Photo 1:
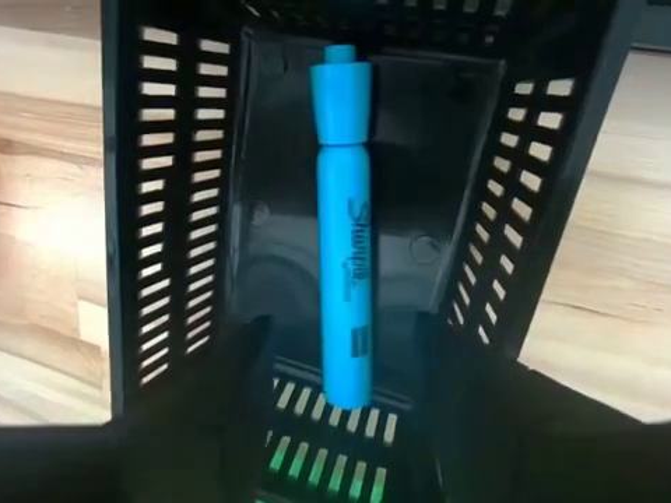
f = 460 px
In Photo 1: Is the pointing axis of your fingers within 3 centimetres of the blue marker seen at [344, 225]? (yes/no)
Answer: yes
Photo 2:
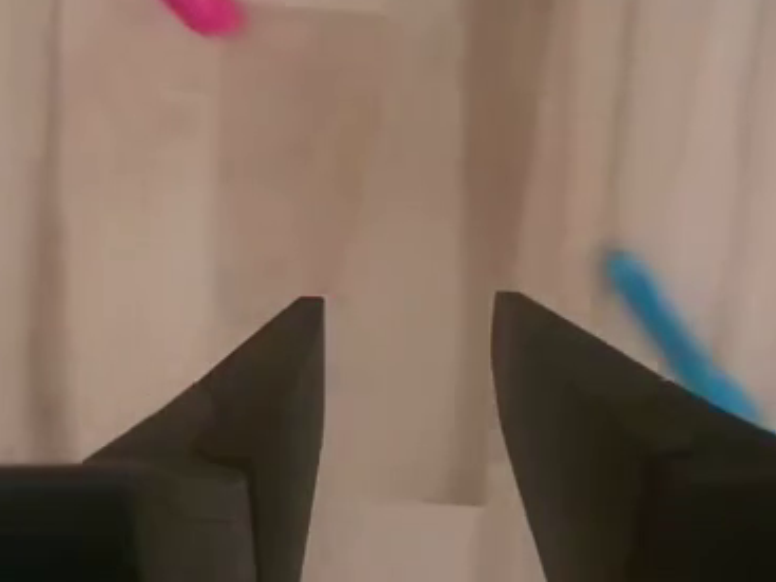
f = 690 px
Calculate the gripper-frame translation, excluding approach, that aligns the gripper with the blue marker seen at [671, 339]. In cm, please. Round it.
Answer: 9 centimetres to the right, 6 centimetres down
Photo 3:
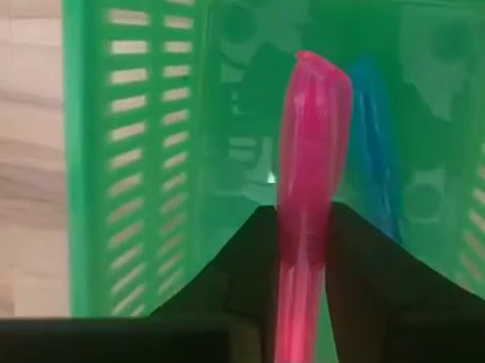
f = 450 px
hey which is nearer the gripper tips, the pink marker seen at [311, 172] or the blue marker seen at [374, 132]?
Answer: the pink marker
